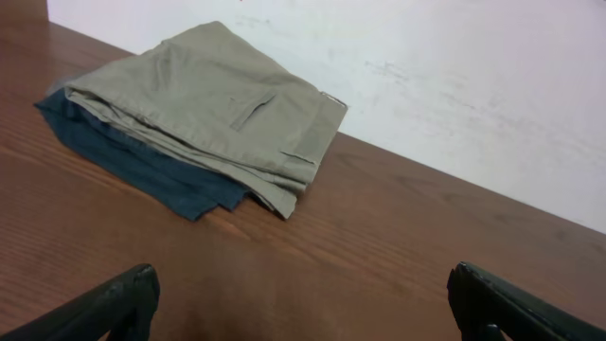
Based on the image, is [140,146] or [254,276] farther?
[140,146]

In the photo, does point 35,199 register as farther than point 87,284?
Yes

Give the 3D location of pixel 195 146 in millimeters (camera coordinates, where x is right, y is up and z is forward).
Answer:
(-112, 25, 313)

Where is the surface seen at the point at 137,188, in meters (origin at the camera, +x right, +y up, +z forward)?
(-0.169, -0.017, 0.309)

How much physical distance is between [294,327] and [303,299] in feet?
0.091

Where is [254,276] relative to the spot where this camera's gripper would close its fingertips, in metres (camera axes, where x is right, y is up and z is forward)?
(-0.045, -0.061, 0.181)

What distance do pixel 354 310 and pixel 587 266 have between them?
476 mm

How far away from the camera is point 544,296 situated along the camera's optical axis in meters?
0.400

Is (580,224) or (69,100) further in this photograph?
(580,224)

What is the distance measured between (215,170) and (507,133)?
0.528 meters

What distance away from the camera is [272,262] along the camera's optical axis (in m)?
0.295

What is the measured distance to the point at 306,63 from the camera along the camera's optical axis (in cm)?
53.8

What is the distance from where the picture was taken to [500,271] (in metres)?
0.410

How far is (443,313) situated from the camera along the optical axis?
1.043ft

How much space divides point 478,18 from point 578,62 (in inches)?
7.08

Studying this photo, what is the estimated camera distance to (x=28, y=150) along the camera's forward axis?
0.303 m

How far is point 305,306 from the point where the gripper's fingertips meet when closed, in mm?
194

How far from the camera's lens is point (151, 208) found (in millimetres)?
296

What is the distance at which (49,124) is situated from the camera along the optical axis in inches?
12.32

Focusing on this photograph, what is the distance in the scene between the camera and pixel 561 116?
0.534m

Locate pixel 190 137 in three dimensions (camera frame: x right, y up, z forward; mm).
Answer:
(-117, 34, 314)

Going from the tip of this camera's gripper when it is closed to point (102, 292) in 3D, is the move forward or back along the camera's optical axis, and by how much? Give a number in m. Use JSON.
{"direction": "back", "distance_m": 0.023}

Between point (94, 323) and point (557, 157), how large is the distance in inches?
28.69

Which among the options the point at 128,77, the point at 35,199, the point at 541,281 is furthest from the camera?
the point at 541,281

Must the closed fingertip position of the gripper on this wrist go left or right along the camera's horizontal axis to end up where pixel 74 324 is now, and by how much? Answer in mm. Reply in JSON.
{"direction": "left", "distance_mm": 46}

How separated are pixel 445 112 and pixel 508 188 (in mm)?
221

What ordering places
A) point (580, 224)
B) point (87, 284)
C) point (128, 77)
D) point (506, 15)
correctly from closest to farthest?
point (87, 284) < point (128, 77) < point (506, 15) < point (580, 224)
